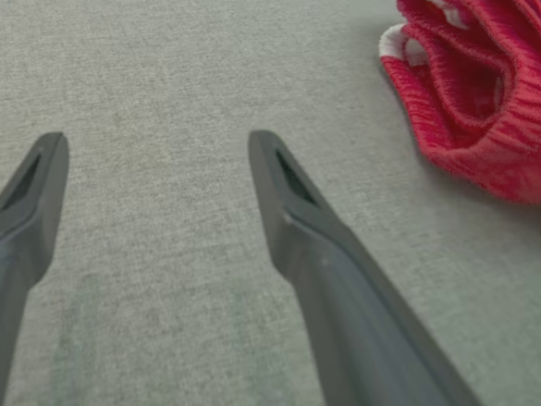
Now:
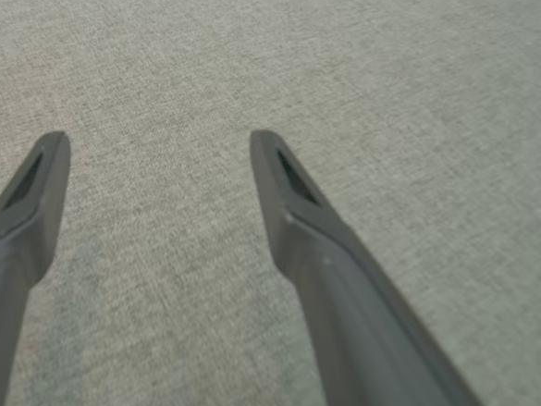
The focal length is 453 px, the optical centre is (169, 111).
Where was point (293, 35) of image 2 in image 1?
[359, 58]
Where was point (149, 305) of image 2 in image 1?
[221, 229]
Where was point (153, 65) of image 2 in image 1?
[240, 63]
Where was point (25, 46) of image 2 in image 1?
[139, 32]
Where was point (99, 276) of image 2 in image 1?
[187, 203]
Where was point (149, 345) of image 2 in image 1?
[219, 254]
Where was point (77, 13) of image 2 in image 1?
[181, 12]
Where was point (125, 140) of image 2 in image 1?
[213, 114]
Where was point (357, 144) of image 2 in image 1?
[398, 151]
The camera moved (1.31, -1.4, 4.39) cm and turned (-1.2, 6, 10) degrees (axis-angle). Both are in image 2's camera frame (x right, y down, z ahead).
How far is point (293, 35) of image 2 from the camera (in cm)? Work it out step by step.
Match in image 1: (359, 58)
Lens distortion: small
With the camera's turn undone = (359, 58) rotated by (1.2, -6, -10) degrees = (294, 23)
Parallax in y = 23 − 35 = -12 px
Pixels from centre = 23 − 111 = -88 px
Depth = (focal length × move down − pixels from centre × move ahead) / parallax = (453 × (-1.4) − (-88) × 4.39) / (-12) = (-634.2 − (-386.32)) / (-12) = -247.88 / (-12) = 20.7 cm
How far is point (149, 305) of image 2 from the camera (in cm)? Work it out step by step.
Match in image 1: (221, 229)
Lens distortion: small
With the camera's turn undone = (221, 229) rotated by (1.2, -6, -10) degrees = (192, 211)
Parallax in y = 211 − 305 = -94 px
Pixels from centre = 211 − 111 = 100 px
Depth = (focal length × move down − pixels from centre × move ahead) / parallax = (453 × (-1.4) − 100 × 4.39) / (-94) = (-634.2 − 439) / (-94) = -1073.2 / (-94) = 11.4 cm
